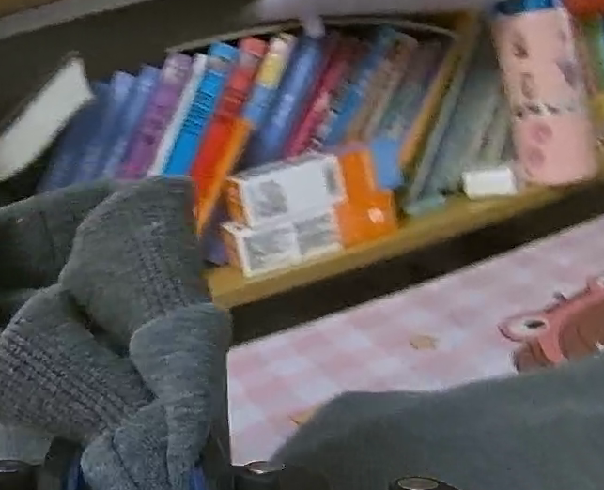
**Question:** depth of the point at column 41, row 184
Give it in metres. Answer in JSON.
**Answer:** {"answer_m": 0.576}

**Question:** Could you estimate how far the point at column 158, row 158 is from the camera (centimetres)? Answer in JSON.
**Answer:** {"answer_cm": 60.1}

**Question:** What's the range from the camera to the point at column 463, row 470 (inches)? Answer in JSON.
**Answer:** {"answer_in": 11.6}

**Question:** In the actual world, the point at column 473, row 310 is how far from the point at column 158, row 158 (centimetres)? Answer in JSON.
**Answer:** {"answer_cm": 29.5}

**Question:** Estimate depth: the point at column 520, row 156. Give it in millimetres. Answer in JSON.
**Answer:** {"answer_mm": 675}

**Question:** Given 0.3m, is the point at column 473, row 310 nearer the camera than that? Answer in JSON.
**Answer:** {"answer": false}

